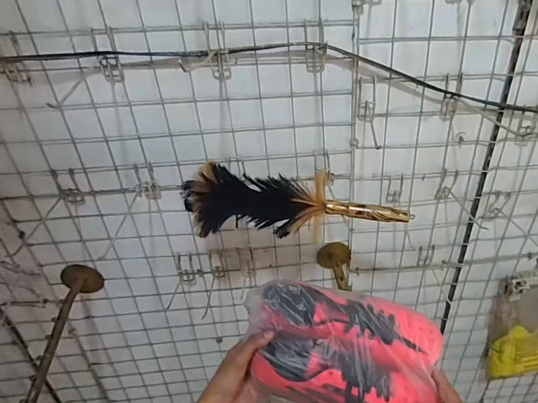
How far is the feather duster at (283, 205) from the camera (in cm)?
56.5
